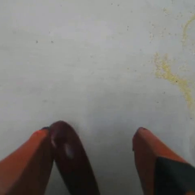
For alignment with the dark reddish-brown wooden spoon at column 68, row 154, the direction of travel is left.
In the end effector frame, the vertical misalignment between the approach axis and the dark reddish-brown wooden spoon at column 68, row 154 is 0.6 centimeters down.
